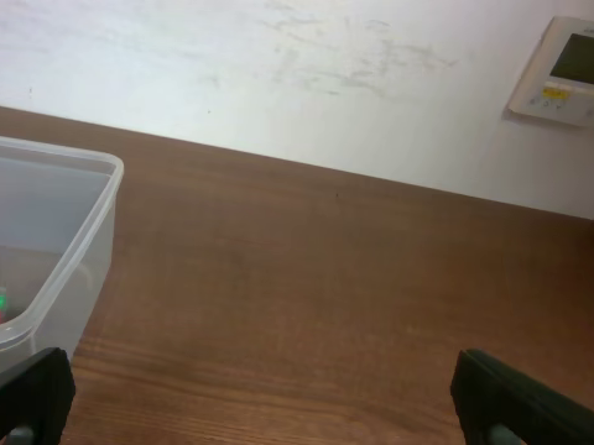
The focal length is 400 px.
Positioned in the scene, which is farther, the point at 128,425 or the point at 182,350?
the point at 182,350

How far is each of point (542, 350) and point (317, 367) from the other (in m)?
0.227

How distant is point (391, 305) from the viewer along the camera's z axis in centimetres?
39.4

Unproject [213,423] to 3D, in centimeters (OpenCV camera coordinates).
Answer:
(-5.4, 12.9, 25.2)

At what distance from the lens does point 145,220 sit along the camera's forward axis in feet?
1.359

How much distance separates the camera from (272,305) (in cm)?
35.6

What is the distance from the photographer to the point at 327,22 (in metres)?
0.540

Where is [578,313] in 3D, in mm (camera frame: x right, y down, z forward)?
(304, 99, 463)

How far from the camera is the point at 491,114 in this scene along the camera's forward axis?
60.1 cm

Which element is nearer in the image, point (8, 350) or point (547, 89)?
point (8, 350)

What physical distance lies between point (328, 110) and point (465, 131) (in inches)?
8.09

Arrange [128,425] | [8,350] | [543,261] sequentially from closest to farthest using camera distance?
[8,350] → [128,425] → [543,261]

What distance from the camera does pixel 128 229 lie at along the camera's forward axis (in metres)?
0.395

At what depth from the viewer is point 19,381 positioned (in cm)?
7.1

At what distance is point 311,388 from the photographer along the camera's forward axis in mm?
293

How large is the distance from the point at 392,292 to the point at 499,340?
0.103m

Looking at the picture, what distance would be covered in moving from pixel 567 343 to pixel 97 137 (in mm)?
615

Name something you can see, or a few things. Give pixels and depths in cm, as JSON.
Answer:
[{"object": "wall thermostat", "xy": [584, 68], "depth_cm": 55.3}]
